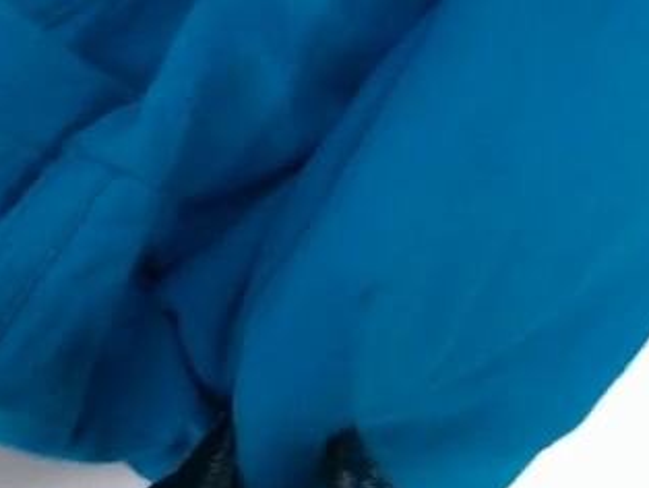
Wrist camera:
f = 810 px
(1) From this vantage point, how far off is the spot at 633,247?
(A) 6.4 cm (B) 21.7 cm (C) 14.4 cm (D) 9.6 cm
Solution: (C) 14.4 cm
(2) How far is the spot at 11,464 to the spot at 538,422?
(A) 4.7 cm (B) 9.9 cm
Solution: (B) 9.9 cm
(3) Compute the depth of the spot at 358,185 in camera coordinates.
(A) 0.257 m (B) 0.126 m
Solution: (B) 0.126 m
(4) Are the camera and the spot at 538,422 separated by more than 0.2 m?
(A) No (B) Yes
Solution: (A) No
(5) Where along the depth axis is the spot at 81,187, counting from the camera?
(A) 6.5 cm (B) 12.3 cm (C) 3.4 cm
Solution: (B) 12.3 cm
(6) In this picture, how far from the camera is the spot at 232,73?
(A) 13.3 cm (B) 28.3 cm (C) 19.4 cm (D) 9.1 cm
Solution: (A) 13.3 cm
